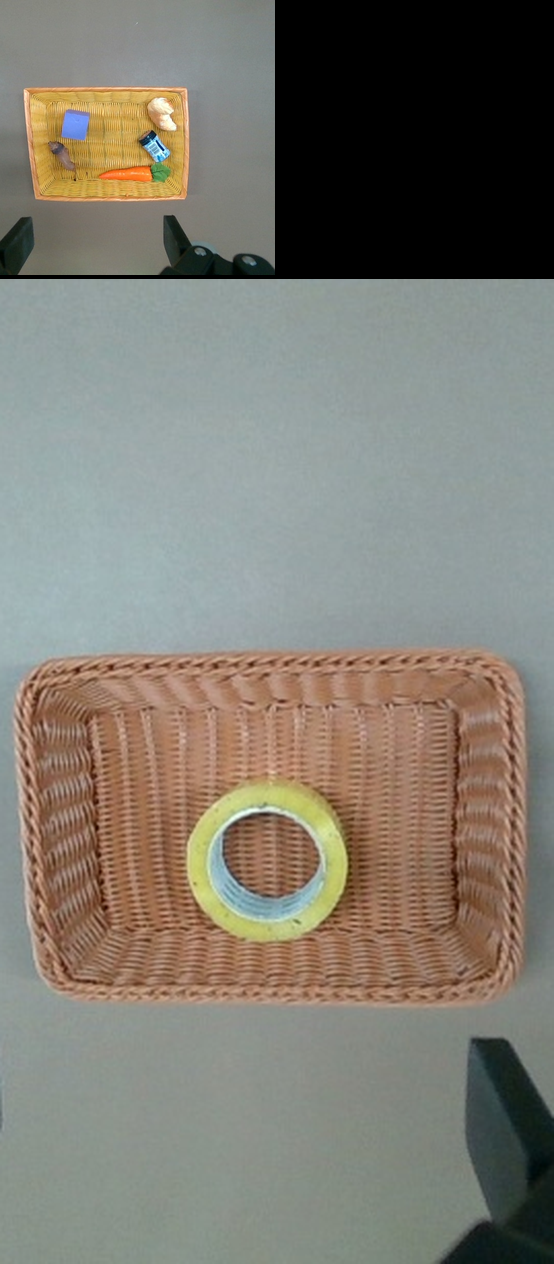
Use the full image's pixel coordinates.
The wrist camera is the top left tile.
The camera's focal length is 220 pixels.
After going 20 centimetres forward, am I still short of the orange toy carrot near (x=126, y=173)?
Yes
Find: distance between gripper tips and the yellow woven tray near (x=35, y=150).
Distance from the fingertips to the yellow woven tray near (x=35, y=150): 43.0 centimetres.
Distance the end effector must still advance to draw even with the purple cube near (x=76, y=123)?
Along the gripper's pointing direction, the purple cube near (x=76, y=123) lies ahead of the fingertips by 38.2 centimetres.
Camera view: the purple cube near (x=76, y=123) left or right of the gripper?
In the photo, the purple cube near (x=76, y=123) is found to the left of the gripper.
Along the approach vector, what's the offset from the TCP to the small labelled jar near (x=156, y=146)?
The forward distance from the fingertips along the gripper's axis to the small labelled jar near (x=156, y=146) is 40.1 centimetres.
